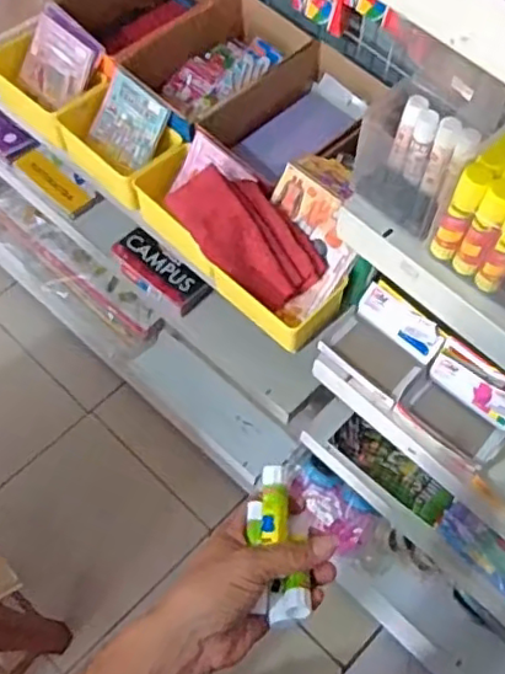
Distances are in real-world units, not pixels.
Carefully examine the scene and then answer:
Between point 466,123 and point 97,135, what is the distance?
0.604 m

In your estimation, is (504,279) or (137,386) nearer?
(504,279)

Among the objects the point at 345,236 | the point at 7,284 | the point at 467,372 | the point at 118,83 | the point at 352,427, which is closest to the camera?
the point at 345,236

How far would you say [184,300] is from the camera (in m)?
1.227

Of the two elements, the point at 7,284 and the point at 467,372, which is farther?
the point at 7,284

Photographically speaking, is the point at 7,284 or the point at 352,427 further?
the point at 7,284

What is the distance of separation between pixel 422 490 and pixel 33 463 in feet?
2.980

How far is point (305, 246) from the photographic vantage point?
88.2 cm

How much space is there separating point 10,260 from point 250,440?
2.253ft

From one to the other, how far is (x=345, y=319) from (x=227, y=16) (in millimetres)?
531

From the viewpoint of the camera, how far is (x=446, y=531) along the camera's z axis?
1.025 m

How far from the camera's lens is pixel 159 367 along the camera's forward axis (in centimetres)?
149.0

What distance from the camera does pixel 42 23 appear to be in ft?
3.415

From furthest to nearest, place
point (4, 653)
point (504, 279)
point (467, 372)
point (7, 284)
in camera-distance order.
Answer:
point (7, 284), point (4, 653), point (467, 372), point (504, 279)

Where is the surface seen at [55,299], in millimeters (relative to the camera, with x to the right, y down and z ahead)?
(-435, -81, 1586)

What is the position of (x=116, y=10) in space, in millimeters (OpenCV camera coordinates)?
(-218, -523, 1181)

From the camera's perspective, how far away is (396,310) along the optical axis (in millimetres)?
907

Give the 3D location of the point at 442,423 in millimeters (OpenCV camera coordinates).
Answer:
(240, 109, 856)

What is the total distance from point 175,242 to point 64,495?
802 mm

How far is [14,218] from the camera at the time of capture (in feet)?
5.160

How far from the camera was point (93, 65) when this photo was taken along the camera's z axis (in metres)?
1.028

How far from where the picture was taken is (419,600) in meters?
1.237

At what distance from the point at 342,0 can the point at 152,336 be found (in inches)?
29.65
